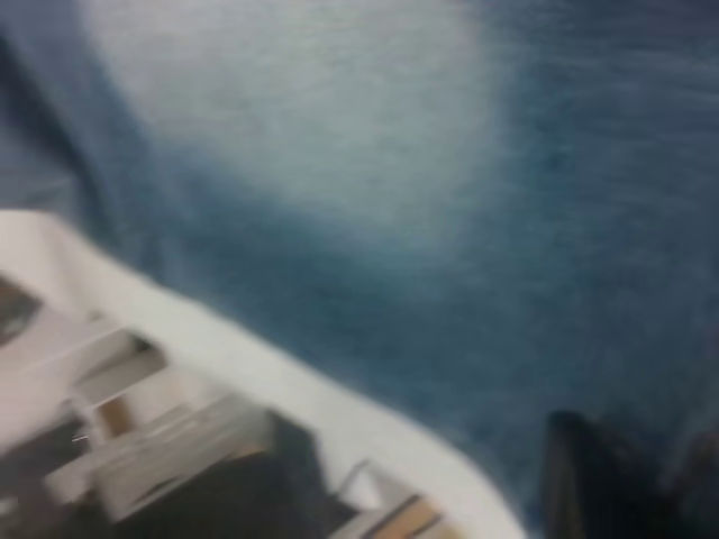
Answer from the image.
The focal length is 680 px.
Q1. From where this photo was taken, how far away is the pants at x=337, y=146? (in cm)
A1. That's 20.8 centimeters.

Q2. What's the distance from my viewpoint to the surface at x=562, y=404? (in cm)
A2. Depth: 17.5 centimeters.

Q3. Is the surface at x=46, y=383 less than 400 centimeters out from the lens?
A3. yep

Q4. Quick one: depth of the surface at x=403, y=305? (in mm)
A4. Looks like 215 millimeters.

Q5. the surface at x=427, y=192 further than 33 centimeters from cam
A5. nope

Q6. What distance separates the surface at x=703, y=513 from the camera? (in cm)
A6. Approximately 10.3 centimeters.

